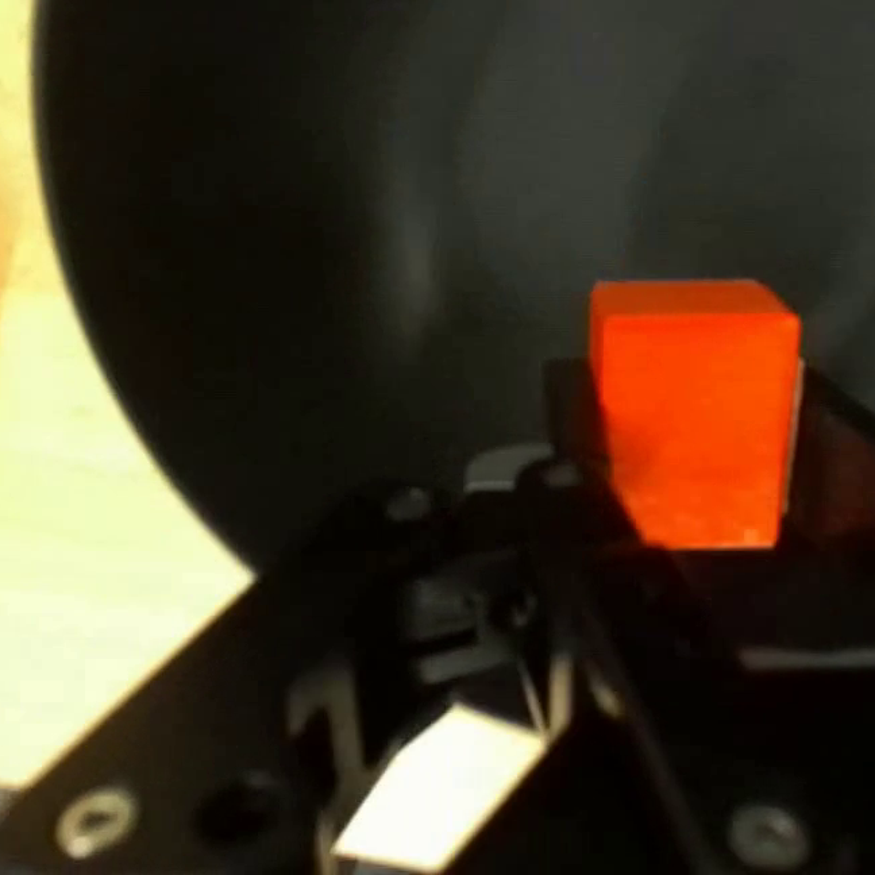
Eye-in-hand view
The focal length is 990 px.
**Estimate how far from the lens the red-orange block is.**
14 centimeters

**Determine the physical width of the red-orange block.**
3 centimeters

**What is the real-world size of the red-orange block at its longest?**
4 centimeters

